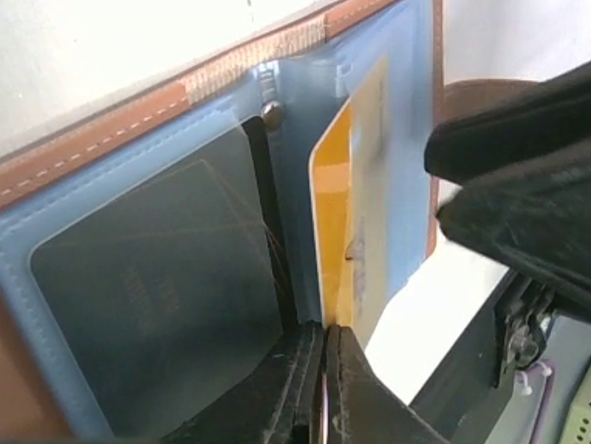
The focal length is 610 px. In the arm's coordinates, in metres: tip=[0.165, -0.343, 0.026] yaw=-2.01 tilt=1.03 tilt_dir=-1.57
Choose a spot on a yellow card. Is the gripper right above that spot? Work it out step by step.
Yellow card: pixel (333, 211)
Spot straight below the gripper: (294, 317)
Gap right in the picture: about 0.006 m
Gap up in the picture: about 0.029 m
Picture right, in the arm's axes = (cos(yaw), sin(yaw)) = (cos(-2.01), sin(-2.01)) = (-0.425, -0.905)
Picture up, in the arm's axes = (-sin(yaw), cos(yaw)) = (0.905, -0.425)
Move = gap right * picture right + gap up * picture up = 0.006 * (-0.425, -0.905) + 0.029 * (0.905, -0.425) = (0.024, -0.018) m
Goal = tip + move = (0.165, -0.343) + (0.024, -0.018) = (0.189, -0.361) m
Length of the move = sqrt(0.024^2 + (-0.018)^2) = 0.030 m
Lined up (within 0.02 m)? 0.030 >= 0.02, so no
